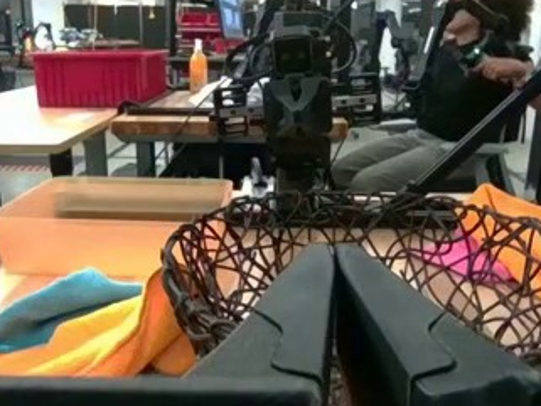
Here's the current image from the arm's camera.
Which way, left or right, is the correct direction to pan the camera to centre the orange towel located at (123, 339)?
left
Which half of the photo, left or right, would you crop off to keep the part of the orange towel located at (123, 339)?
right
